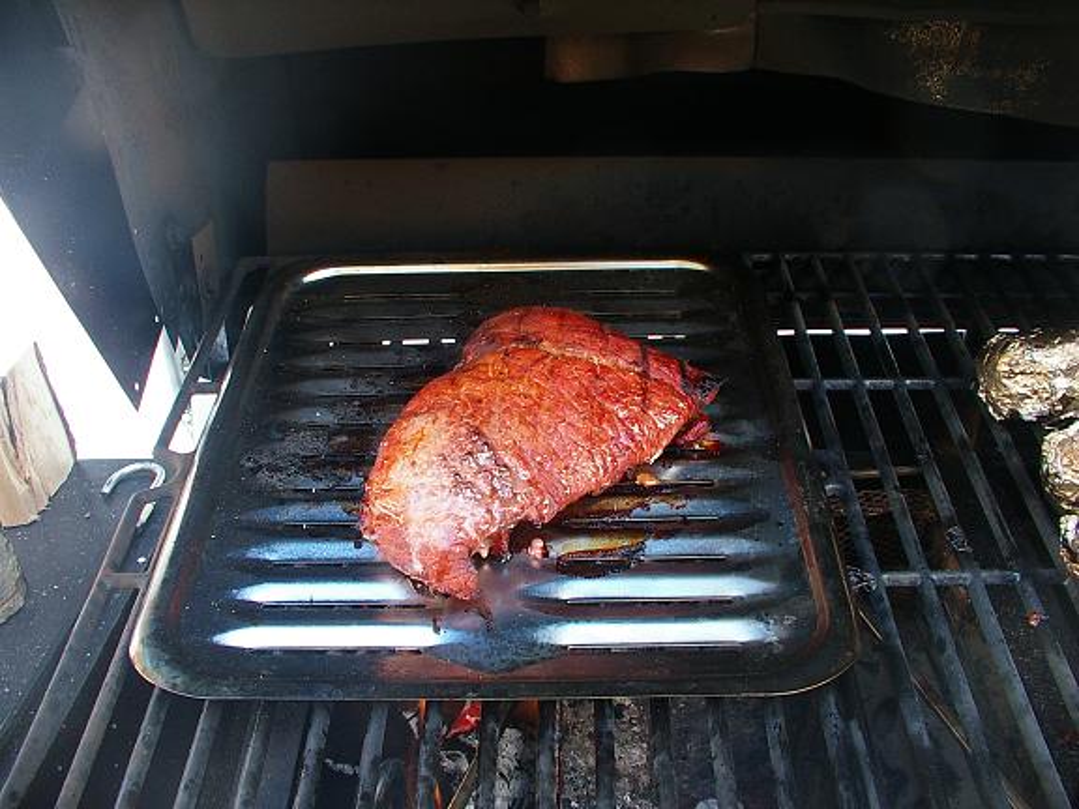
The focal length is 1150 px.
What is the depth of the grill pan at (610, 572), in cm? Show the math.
Edges: (128, 649), (857, 635)
True span ≈ 41.8 cm
Span in the image = √((857 - 128)² + (649 - 635)²) = 729 px
Distance = focal length · true span / span in the image = 1150 · 41.8 / 729 = 65.9 cm
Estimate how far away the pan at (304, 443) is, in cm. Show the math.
Edges: (129, 647), (857, 633)
True span ≈ 41.7 cm
Span in the image = √((857 - 129)² + (647 - 633)²) = 728 px
Distance = focal length · true span / span in the image = 1150 · 41.7 / 728 = 65.9 cm
